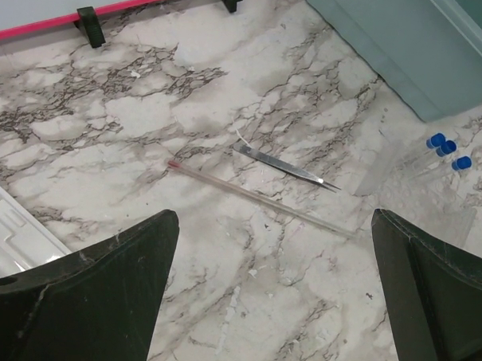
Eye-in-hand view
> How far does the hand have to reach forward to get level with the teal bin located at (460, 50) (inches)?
It's 9 in.
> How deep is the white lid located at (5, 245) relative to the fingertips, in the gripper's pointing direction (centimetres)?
4 cm or so.
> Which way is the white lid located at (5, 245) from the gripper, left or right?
Left, as far as I can tell.
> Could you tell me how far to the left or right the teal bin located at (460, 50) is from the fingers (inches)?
7 in to the right to line up with the teal bin located at (460, 50).
